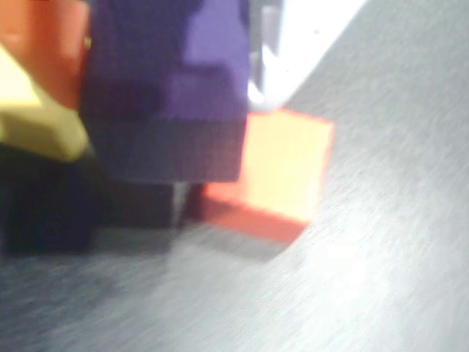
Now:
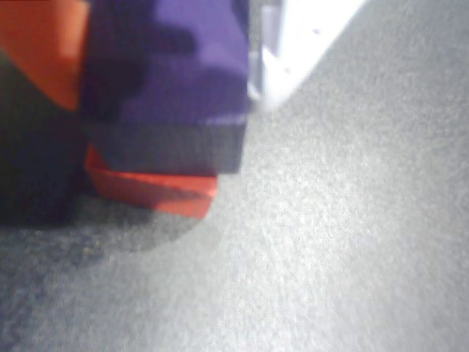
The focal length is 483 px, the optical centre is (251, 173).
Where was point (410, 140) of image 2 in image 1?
out of view
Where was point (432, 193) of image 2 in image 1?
out of view
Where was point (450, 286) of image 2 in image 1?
out of view
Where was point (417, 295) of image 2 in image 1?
out of view
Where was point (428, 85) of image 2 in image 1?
out of view
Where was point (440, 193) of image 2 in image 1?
out of view
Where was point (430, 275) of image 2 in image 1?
out of view
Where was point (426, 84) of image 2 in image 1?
out of view
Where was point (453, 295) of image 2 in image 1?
out of view
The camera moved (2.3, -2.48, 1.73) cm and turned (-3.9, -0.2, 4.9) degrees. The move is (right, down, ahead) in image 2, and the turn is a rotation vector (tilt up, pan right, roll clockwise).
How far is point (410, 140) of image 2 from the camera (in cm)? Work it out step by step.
Match in image 1: out of view, so can't triangulate
Estimated depth ≈ 11.1 cm
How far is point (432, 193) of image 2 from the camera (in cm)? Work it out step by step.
Match in image 1: out of view, so can't triangulate
Estimated depth ≈ 10.7 cm
